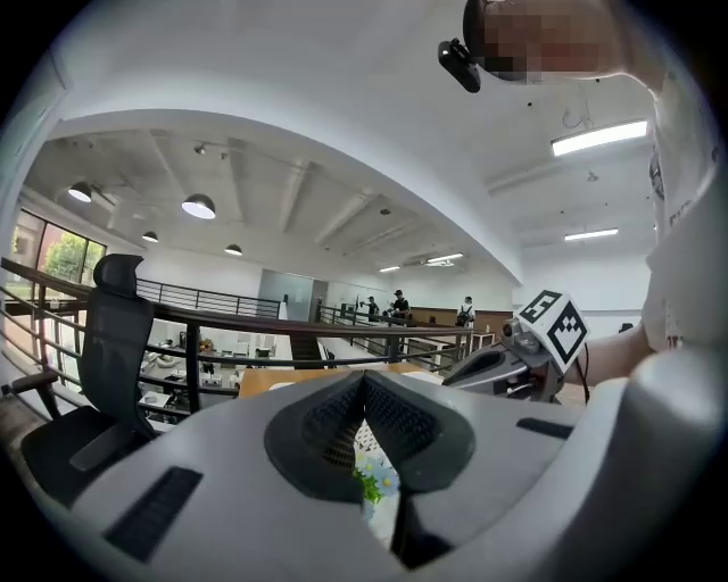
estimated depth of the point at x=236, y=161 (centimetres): 259
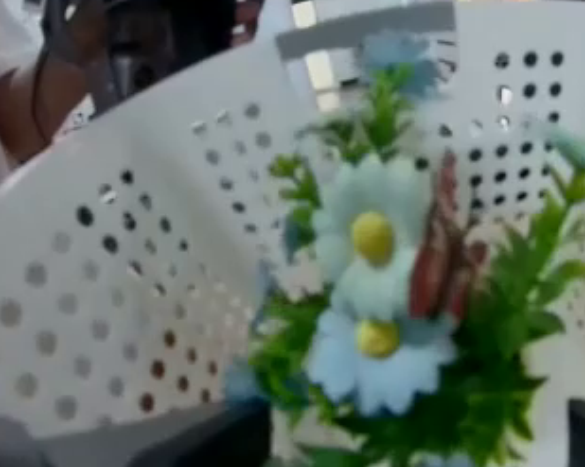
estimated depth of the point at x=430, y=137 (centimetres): 13
